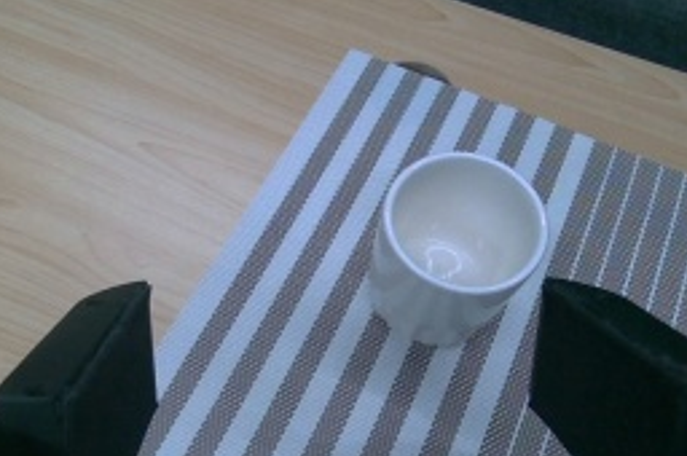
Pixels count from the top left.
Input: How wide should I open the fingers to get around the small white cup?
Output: approximately 8.3 centimeters
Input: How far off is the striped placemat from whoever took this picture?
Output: approximately 26.5 centimeters
